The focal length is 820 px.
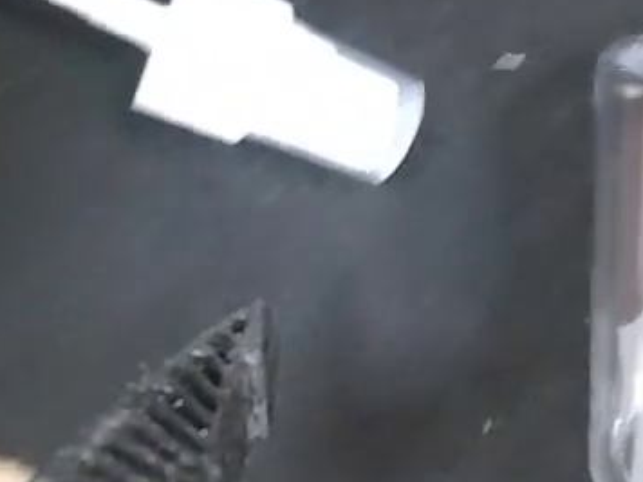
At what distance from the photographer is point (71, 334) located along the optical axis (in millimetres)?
159

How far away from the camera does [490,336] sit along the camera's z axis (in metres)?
0.156

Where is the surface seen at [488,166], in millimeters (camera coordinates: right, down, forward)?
(29, -13, 142)

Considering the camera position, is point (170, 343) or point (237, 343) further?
point (170, 343)

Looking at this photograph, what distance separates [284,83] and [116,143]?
0.103 ft

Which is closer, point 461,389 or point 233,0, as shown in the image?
point 233,0

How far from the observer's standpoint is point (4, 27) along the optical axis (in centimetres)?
13.7

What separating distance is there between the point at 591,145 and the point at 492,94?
2.0 centimetres

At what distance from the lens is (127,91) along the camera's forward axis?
14.0cm

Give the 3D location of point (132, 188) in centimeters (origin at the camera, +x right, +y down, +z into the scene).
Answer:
(-3.3, -0.9, 14.7)

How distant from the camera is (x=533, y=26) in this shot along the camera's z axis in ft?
0.432

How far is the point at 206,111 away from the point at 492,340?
6.9cm

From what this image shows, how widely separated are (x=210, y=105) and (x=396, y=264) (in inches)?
1.73

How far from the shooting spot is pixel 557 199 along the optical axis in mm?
144

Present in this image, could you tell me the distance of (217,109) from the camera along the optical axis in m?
0.140

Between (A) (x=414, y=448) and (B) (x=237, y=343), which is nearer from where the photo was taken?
(B) (x=237, y=343)

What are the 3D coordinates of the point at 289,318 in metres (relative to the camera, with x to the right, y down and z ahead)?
(-0.006, 0.015, 0.155)

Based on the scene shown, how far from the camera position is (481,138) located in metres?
0.140

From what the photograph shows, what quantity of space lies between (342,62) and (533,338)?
0.211 ft

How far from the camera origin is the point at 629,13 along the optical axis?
0.431 ft

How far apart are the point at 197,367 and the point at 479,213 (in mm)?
60
